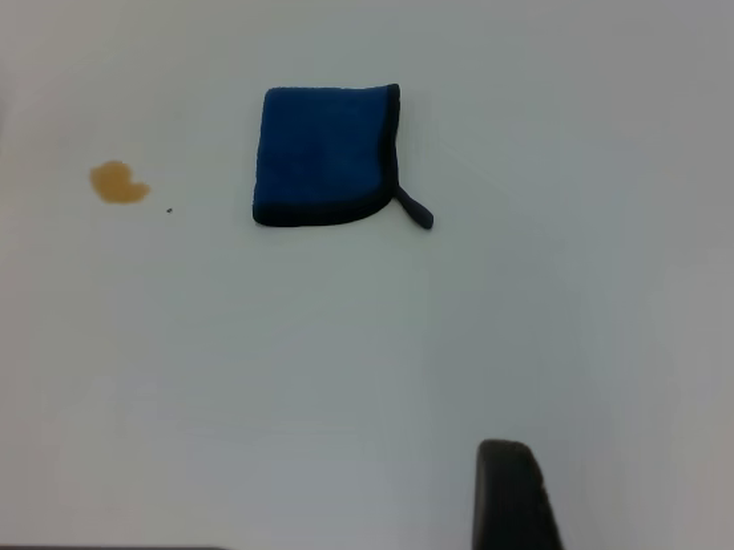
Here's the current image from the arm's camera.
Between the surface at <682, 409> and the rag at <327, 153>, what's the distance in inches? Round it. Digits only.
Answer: 12
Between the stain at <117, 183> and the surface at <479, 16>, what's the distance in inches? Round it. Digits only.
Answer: 13
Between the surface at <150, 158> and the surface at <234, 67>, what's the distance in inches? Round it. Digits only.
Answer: 4
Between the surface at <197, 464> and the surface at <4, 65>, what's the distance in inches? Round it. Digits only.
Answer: 16
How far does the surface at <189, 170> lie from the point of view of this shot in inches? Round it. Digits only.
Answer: 24
